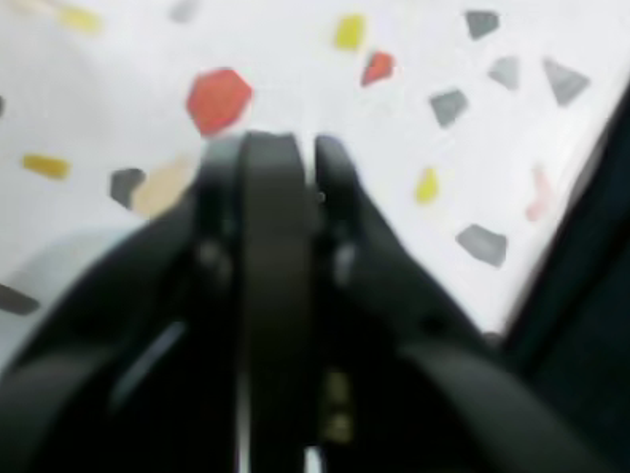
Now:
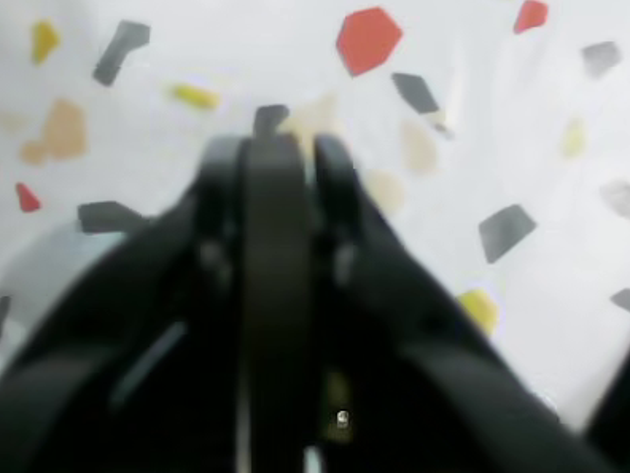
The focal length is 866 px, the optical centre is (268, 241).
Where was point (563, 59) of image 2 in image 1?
[413, 109]
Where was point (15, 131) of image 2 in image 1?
out of view
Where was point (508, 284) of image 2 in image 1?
hidden
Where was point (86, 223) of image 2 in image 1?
out of view
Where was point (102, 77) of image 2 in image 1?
out of view
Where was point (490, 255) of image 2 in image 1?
hidden
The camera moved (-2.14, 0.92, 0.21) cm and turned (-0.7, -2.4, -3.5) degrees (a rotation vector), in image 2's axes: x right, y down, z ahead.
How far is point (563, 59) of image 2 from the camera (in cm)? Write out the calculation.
Match in image 1: (413, 109)
Lens distortion: small
Without the rotation = (413, 109) rotated by (0.7, 2.4, 3.5) degrees = (459, 107)
Shift in x = 459 - 563 = -104 px
Pixels from centre = 459 - 268 = 191 px
Depth = (focal length × move right - pixels from centre × move ahead) / shift = (866 × (-2.14) - 191 × 0.21) / (-104) = (-1853.24 - 40.11) / (-104) = -1893.35 / (-104) = 18.2 cm
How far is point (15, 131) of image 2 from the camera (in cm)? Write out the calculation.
Match in image 1: out of view, so can't triangulate
Depth by eye ≈ 17.7 cm
